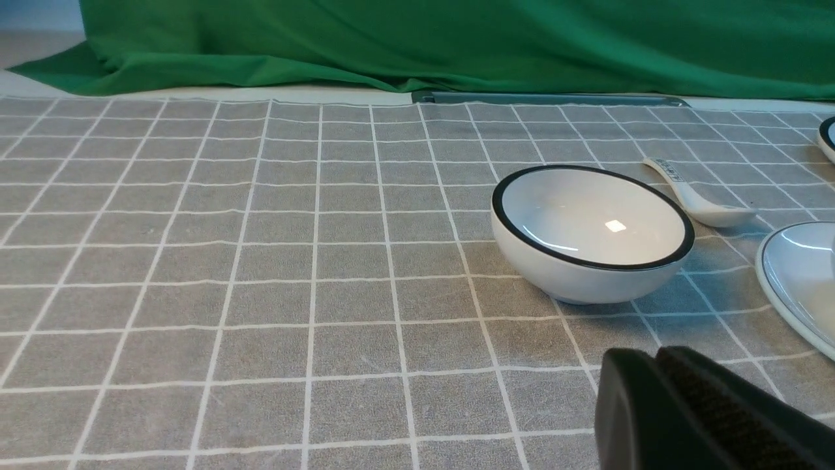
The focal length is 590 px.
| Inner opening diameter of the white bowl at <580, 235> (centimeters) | 10.5 cm |
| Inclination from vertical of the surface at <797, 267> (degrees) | 75° |
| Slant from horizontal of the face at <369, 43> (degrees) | 87° |
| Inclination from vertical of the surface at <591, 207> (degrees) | 51° |
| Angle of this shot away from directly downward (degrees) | 55° |
